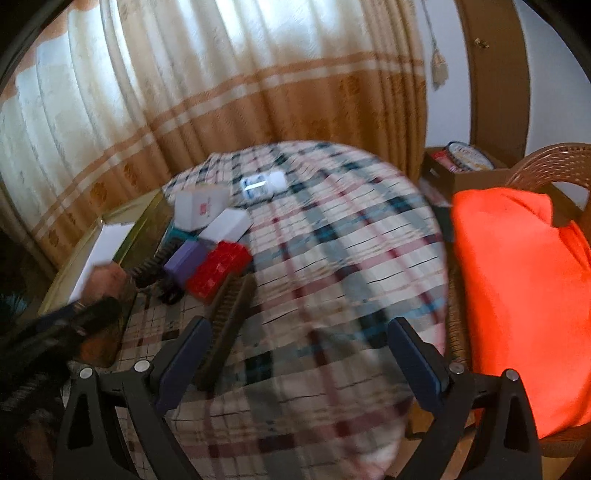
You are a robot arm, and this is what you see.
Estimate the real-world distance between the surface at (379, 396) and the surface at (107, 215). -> about 0.512 m
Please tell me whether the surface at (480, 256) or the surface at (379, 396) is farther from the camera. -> the surface at (480, 256)
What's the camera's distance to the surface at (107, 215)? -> about 0.333 m
